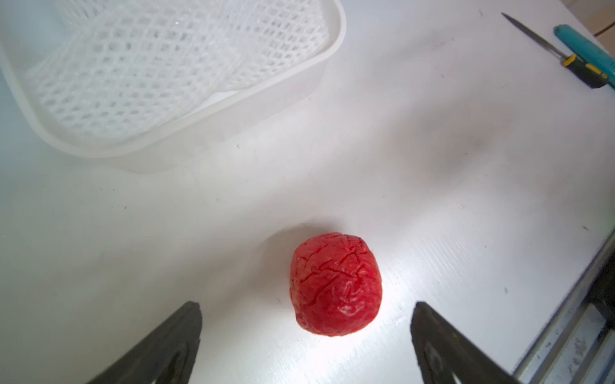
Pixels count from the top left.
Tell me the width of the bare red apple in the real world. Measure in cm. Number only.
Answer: 6.7
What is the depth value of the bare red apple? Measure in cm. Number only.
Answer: 14.2
